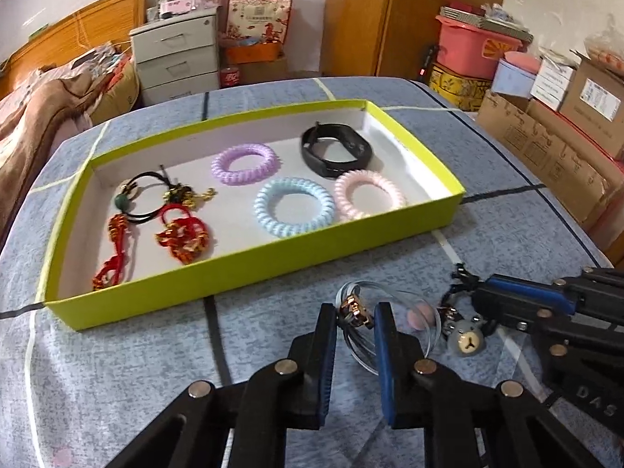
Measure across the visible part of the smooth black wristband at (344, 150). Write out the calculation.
Actual span: about 5.7 cm
Edges: (301, 149), (372, 152)
Apparent span = sqrt((372 - 301)^2 + (152 - 149)^2) = 71 px
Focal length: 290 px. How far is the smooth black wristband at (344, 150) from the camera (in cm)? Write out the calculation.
Depth = focal length * actual span / apparent span = 290 * 5.7 / 71 = 23.3 cm
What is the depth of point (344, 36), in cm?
111.3
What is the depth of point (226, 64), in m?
1.162
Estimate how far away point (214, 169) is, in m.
0.198
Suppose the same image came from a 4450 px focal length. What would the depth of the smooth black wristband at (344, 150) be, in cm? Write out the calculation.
Depth = focal length * actual span / apparent span = 4450 * 5.7 / 71 = 357.3 cm
